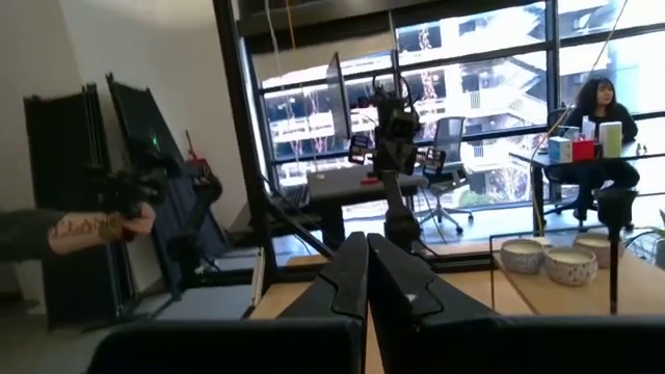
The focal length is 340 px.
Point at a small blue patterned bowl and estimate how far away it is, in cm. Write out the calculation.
Position in the image: (523, 258)
Opposite edges: (522, 239), (522, 272)
Size in the image = 272 - 239 = 33 px
Physical size: about 5.4 cm
Depth = focal length * physical size / size in the image = 340 * 5.4 / 33 = 55.6 cm
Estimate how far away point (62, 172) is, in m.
2.863
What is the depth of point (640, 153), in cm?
211.5
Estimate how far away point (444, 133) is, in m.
3.591
